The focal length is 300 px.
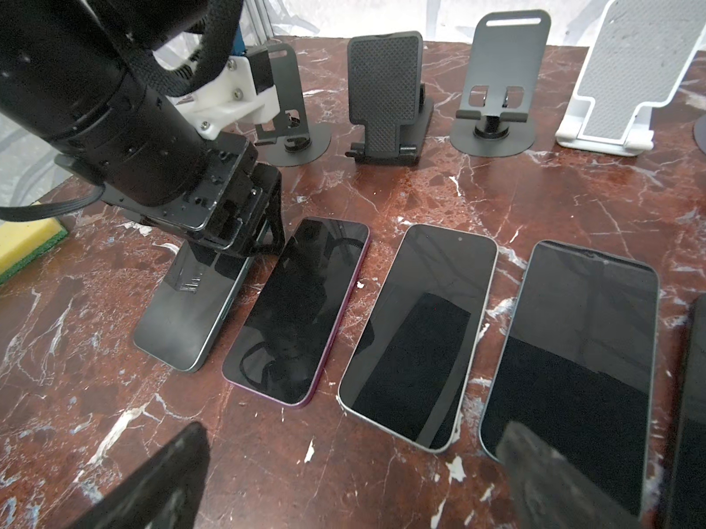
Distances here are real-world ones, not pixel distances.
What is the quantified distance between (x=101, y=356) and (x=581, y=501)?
31.4cm

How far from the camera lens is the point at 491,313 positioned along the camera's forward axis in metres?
0.206

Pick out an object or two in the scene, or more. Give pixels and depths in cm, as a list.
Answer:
- red marble desk [75,366]: 24.3 cm
- grey-green slab phone [185,315]: 23.4 cm

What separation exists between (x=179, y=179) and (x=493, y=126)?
296 millimetres

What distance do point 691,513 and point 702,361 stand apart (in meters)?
0.074

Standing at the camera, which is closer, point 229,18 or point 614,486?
point 229,18

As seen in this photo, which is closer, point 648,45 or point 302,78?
point 648,45

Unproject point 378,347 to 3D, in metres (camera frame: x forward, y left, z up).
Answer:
(0.200, -0.017, -0.052)

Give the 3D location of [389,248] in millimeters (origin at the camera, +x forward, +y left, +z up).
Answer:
(255, -31, 12)

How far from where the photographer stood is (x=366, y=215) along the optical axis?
282 mm

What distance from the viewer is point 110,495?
6.5 cm

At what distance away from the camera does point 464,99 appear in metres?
0.275

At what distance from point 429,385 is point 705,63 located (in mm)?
440

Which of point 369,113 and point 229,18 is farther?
point 369,113

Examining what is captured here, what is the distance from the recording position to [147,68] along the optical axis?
0.129m

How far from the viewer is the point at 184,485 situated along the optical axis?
0.264 feet

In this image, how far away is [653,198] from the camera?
0.235 m

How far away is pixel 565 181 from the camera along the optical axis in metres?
0.261
